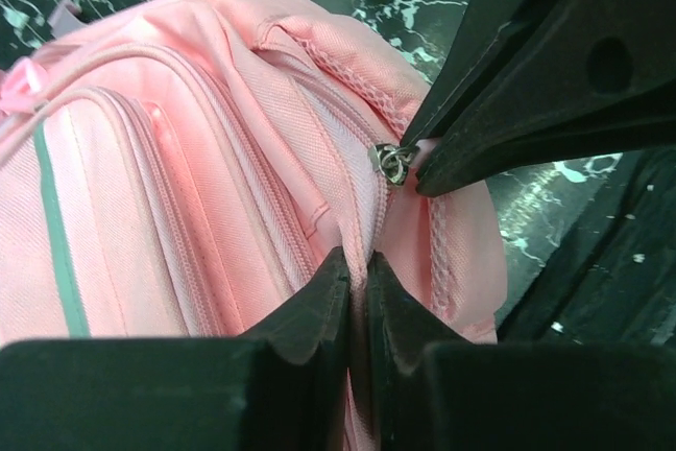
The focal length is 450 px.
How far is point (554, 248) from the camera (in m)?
0.327
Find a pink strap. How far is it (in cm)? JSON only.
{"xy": [64, 22], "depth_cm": 35.5}
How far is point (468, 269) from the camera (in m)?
0.148
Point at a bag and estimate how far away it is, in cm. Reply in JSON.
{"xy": [159, 179], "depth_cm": 16.4}
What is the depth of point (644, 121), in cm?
9.6
